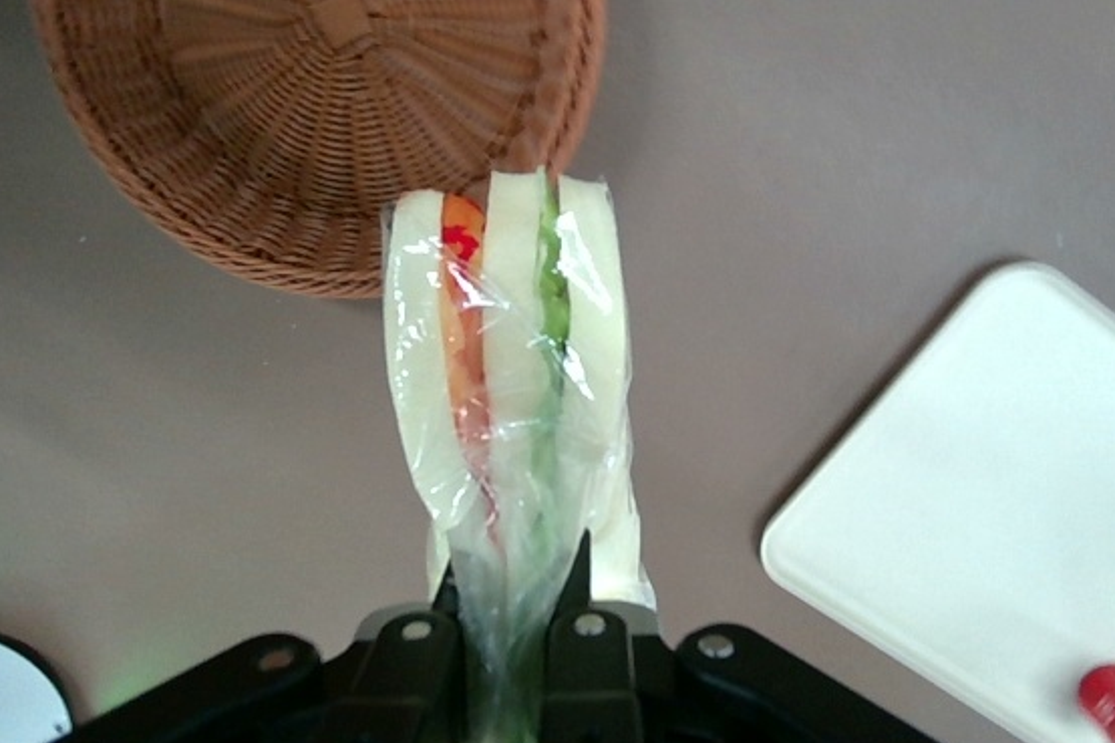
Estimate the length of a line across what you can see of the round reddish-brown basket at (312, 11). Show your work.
Real size: about 28.7 cm
Opposite edges: (47, 51), (600, 51)
Apparent size = 600 - 47 = 553 px
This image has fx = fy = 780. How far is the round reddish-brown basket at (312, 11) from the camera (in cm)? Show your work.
Distance = focal length * real size / apparent size = 780 * 28.7 / 553 = 40.5 cm
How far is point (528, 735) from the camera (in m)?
0.11
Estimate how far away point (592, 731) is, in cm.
8.5
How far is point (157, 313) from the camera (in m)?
0.50
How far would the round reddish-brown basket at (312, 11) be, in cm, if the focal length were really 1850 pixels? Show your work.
Distance = focal length * real size / apparent size = 1850 * 28.7 / 553 = 96.0 cm
